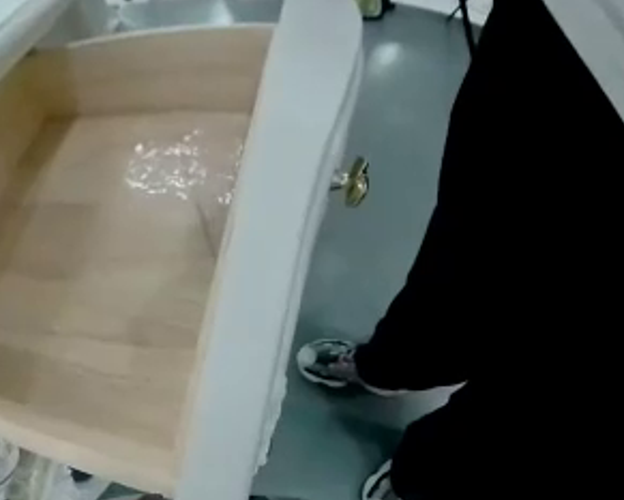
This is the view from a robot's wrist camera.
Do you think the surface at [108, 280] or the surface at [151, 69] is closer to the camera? The surface at [108, 280]
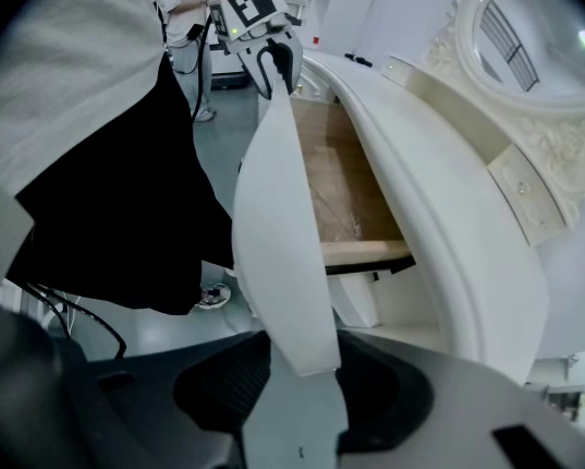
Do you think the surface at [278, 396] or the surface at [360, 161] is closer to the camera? The surface at [360, 161]
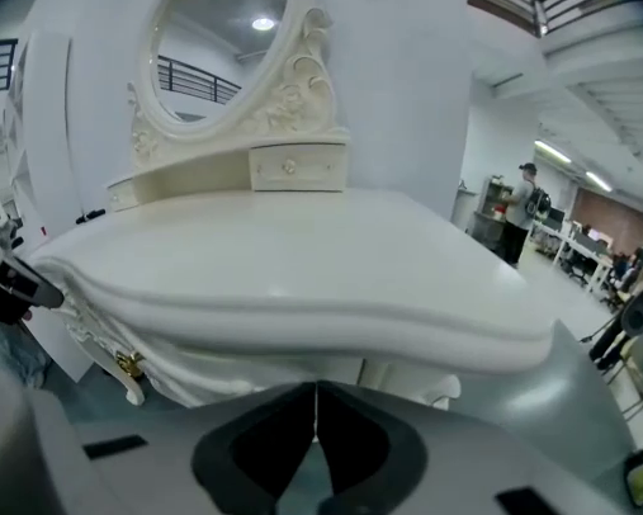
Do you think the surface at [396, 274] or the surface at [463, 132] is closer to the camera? The surface at [396, 274]
